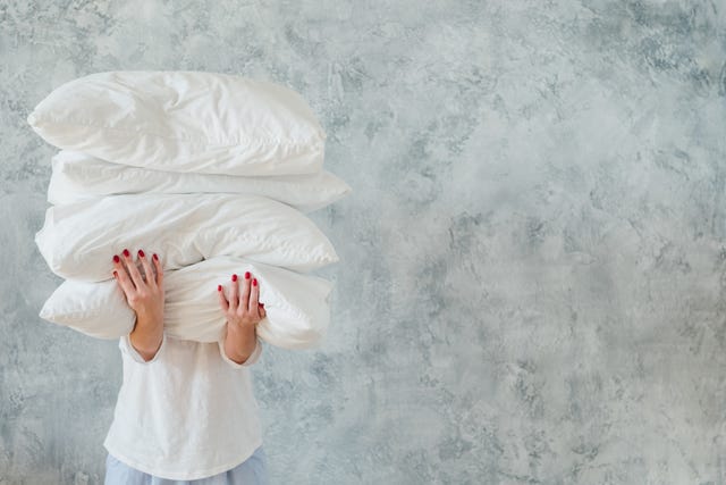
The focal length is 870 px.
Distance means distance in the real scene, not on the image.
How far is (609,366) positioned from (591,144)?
0.60 metres

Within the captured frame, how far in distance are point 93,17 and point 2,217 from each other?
569 mm

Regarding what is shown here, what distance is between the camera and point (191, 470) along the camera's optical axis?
158 centimetres

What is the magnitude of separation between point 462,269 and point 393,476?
1.95 feet

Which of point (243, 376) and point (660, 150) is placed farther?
point (660, 150)

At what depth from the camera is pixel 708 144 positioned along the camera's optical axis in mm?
2301

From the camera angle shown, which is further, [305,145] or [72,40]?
[72,40]

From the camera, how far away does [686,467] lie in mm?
2381

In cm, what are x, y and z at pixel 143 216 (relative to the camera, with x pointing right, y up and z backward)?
(-38, 5, -150)

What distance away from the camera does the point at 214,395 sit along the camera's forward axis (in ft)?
5.28

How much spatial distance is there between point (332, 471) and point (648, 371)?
2.94 ft

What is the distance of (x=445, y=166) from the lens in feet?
7.49

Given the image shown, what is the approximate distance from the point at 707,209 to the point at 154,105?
1.51m

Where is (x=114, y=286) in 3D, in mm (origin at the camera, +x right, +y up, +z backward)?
(-435, -77, -1514)

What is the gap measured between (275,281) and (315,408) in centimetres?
89

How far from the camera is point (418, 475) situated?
236 centimetres

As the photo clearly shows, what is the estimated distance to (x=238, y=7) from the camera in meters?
2.23

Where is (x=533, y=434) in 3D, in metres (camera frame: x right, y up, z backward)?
(0.46, -0.52, -2.35)

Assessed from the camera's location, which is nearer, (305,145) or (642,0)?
(305,145)

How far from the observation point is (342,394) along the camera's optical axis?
2342 millimetres

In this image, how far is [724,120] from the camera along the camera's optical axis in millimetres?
2297
